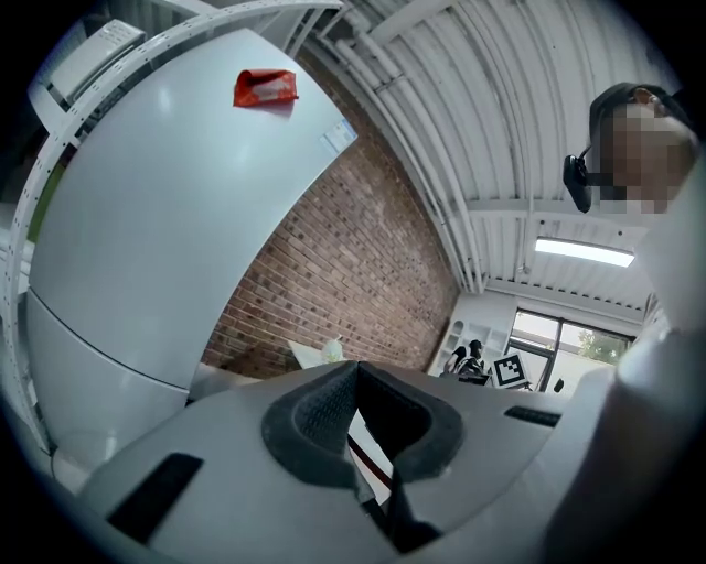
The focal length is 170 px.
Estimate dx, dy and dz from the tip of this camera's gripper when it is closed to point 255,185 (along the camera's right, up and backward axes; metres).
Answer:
(-0.220, 0.255, -0.184)

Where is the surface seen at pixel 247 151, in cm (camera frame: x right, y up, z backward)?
(-22.7, 27.3, -26.2)

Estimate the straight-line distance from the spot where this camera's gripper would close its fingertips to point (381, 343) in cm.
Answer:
172.5

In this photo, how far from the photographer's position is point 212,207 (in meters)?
0.252

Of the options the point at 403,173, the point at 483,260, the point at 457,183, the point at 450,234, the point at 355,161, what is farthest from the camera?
the point at 483,260

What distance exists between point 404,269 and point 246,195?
1.600m

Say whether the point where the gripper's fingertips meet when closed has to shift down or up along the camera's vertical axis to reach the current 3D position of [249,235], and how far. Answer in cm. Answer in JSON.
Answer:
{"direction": "up", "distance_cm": 15.0}

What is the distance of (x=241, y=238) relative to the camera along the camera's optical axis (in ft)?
0.993

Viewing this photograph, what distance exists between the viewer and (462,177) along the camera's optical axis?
151.8 cm

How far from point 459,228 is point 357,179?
59.84 inches

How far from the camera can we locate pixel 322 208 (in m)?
1.034

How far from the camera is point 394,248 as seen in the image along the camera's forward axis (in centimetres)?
154.5

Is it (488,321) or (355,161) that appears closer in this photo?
(355,161)

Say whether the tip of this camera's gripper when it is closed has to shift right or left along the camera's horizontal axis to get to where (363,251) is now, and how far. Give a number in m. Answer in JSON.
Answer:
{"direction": "right", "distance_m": 0.054}

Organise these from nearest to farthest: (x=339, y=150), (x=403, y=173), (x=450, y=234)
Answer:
(x=339, y=150)
(x=403, y=173)
(x=450, y=234)

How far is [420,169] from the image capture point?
134.9 cm

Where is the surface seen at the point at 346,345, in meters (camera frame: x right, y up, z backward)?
(-0.076, -0.567, -1.397)

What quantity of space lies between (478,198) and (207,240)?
242.1 centimetres

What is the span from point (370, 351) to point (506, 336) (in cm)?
240.0

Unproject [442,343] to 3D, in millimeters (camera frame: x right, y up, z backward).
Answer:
(1567, -1130, -2701)

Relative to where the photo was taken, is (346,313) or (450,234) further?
(450,234)

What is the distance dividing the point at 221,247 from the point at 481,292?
3494mm

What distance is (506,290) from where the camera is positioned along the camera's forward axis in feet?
8.085

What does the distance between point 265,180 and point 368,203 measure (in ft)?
3.542

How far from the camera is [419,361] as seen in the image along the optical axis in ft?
8.145

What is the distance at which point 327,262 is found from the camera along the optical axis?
113.5cm

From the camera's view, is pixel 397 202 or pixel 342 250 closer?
pixel 342 250
